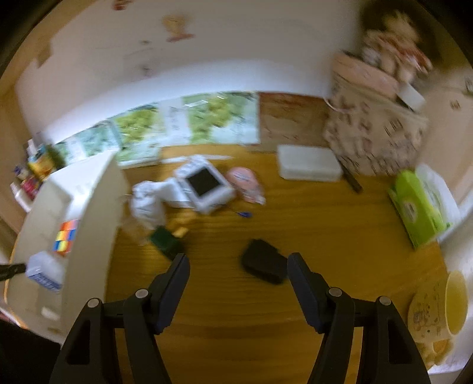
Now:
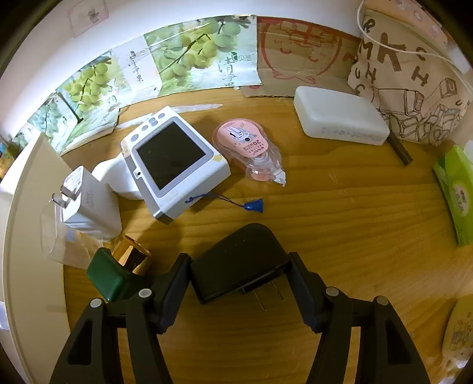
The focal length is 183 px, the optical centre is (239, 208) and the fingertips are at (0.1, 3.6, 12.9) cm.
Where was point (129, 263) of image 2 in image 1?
[179, 234]
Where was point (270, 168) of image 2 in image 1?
[256, 196]
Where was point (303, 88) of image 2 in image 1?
[283, 147]
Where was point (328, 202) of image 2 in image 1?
[290, 214]
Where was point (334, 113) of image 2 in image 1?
[301, 163]
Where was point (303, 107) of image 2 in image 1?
[280, 160]
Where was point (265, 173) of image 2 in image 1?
[253, 198]
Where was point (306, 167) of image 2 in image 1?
[279, 195]
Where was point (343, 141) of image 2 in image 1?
[306, 180]
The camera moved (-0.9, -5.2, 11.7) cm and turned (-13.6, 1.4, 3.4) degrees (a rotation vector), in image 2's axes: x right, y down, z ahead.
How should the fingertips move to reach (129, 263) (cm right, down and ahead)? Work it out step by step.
Match in image 1: (179, 234)
Lens distortion: too large to triangulate
Depth ~ 10.1 cm
Right of the camera ~ -7.2 cm
Down from the camera ~ 3.6 cm
Offset = (right, down, depth) - fingertips = (-7.2, 3.6, 10.1) - (0.1, 3.6, 12.9) = (-7.3, 0.0, -2.8) cm
Between the fingers? no
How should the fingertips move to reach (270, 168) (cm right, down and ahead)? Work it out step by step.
Match in image 1: (256, 196)
Lens distortion: small
Corrected for the turn = (256, 196) rotated by (13.6, -1.4, -3.4) degrees = (250, 150)
Parallax in x = 250 - 270 = -20 px
Pixels from centre = 250 - 239 = 11 px
Depth = (focal length * move right - pixels from centre * move ahead) / parallax = (183 * (-0.9) - 11 * 11.7) / (-20) = (-164.7 - 128.7) / (-20) = -293.4 / (-20) = 14.7 cm
Right of the camera = (x - centre x) * depth / focal length = (270 - 239) * 14.7 / 183 = 2.5 cm
Down from the camera = (y - centre y) * depth / focal length = (168 - 208) * 14.7 / 183 = -3.2 cm
Offset = (right, down, depth) - fingertips = (2.5, -3.2, 14.7) - (0.1, 3.6, 12.9) = (2.4, -6.8, 1.8) cm
Between the fingers? no
